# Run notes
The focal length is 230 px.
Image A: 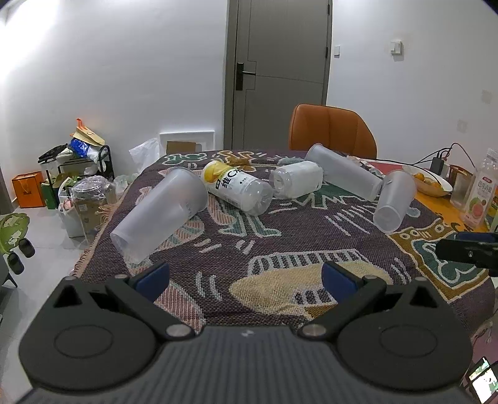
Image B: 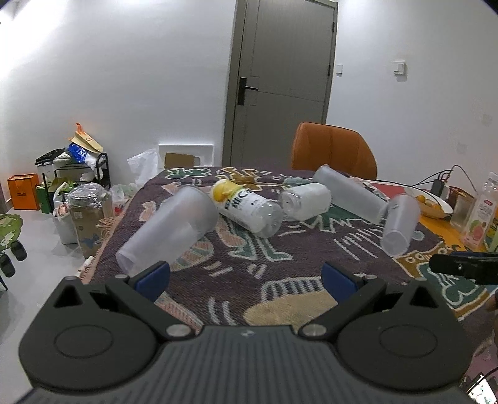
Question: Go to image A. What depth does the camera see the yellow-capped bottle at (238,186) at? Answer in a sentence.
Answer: The yellow-capped bottle at (238,186) has a depth from the camera of 14.8 inches.

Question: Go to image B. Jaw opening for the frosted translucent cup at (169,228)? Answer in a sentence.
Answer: The frosted translucent cup at (169,228) is approximately 2.6 inches in width.

